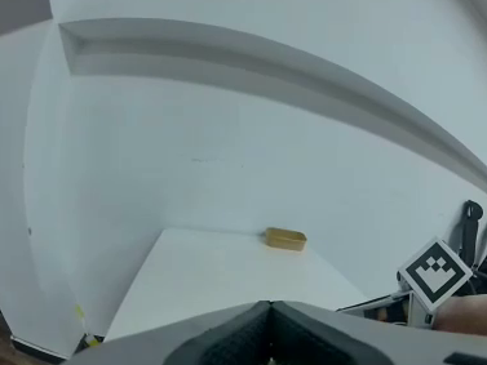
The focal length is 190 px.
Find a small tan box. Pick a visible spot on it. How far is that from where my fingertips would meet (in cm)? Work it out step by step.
Where the fingertips would meet: at (280, 296), depth ≈ 11.0 cm
Small tan box: at (287, 240), depth ≈ 76.2 cm
Ahead = object depth - fingertip depth = 76.2 - 11.0 = 65.2 cm
Right of the fingertips ≈ 7.2 cm
Down from the fingertips ≈ 8.1 cm
Total distance = √(ahead² + right² + down²) = √(65.2² + 7.2² + 8.1²) = 66.1 cm
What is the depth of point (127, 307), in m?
0.314
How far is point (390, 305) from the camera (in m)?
0.207
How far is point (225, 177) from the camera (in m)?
0.766
